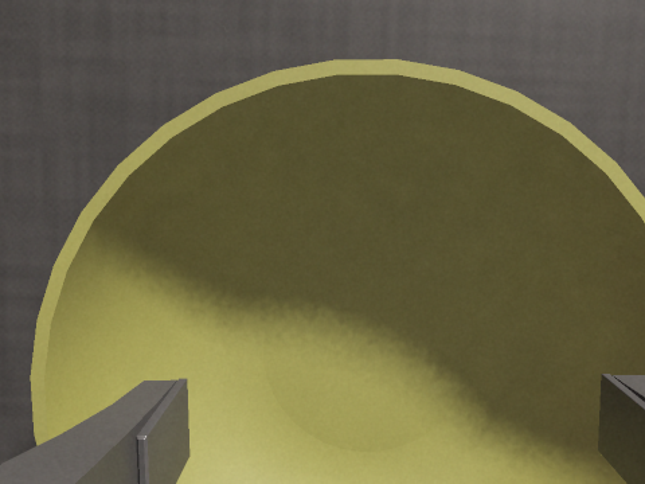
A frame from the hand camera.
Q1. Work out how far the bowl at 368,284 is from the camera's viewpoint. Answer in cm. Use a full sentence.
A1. The distance from the camera to the bowl at 368,284 comes out to 18.2 centimeters.

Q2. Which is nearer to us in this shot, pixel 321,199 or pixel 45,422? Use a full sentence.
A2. Out of pixel 321,199 and pixel 45,422, closest to the camera is pixel 45,422.

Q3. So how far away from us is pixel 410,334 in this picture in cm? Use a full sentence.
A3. The distance from the camera to pixel 410,334 comes out to 18.3 centimeters.

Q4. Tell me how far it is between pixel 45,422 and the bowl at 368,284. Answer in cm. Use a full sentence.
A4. distance from pixel 45,422 to the bowl at 368,284 is roughly 8.4 centimeters

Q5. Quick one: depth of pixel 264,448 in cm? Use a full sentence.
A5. The depth of pixel 264,448 is 18.9 centimeters.

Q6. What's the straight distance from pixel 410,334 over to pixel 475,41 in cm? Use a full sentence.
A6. distance from pixel 410,334 to pixel 475,41 is roughly 8.1 centimeters

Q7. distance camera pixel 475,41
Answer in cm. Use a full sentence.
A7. From the viewpoint of this photo, pixel 475,41 is 17.7 centimeters away.

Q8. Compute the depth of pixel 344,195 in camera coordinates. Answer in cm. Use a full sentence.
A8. The camera sees pixel 344,195 at a depth of 17.6 centimeters.

